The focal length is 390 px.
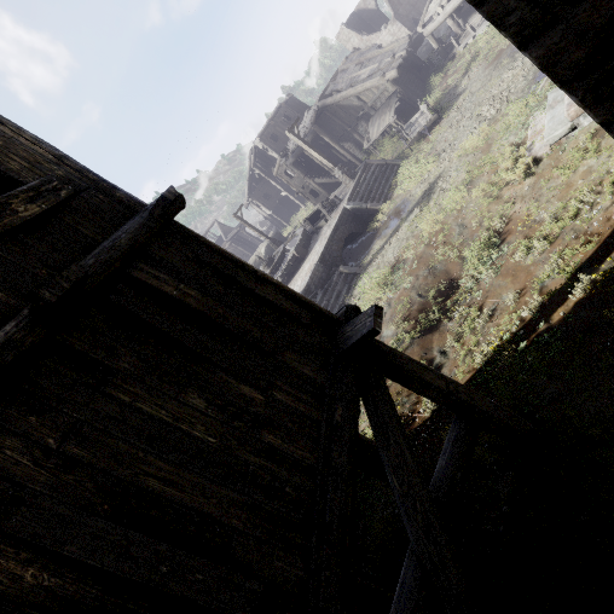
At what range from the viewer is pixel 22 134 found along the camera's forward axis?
3931 millimetres

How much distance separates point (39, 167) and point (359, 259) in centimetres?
1587

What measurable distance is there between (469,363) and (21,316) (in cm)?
889

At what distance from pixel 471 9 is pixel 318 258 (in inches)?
786

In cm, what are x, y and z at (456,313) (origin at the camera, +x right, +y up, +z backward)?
(407, -17, -1093)

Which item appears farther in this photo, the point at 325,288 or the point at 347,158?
the point at 347,158

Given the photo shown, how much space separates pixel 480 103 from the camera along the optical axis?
55.2 feet

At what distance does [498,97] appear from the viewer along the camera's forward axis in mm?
15557

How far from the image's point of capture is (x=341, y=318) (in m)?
5.36

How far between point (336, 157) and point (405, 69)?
26.9 feet

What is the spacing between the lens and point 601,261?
764 centimetres

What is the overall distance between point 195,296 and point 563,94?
12.5 metres

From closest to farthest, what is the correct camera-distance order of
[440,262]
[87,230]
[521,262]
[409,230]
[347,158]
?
[87,230], [521,262], [440,262], [409,230], [347,158]

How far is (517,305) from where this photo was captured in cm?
907

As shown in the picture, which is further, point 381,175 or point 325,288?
point 381,175

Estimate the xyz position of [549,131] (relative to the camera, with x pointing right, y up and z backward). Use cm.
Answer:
(656, 479, -1073)

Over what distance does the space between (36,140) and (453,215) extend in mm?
12407

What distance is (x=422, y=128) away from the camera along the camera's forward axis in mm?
20233

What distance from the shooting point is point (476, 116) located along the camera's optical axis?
16.3 metres

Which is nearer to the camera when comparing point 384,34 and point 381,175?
point 381,175

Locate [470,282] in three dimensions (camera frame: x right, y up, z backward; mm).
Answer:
(4646, 722, -11354)

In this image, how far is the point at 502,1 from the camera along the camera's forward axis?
186 centimetres

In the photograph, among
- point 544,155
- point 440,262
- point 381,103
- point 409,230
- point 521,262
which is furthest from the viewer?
point 381,103
